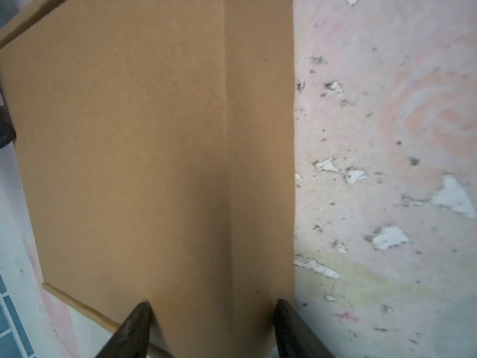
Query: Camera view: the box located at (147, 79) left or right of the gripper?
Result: left
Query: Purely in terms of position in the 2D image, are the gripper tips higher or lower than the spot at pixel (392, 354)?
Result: higher
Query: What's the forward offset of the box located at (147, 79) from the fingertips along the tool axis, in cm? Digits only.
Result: 2.3
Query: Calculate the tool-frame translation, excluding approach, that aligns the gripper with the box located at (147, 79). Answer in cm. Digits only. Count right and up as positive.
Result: -2.2, 8.7
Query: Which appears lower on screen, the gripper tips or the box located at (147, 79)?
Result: the gripper tips
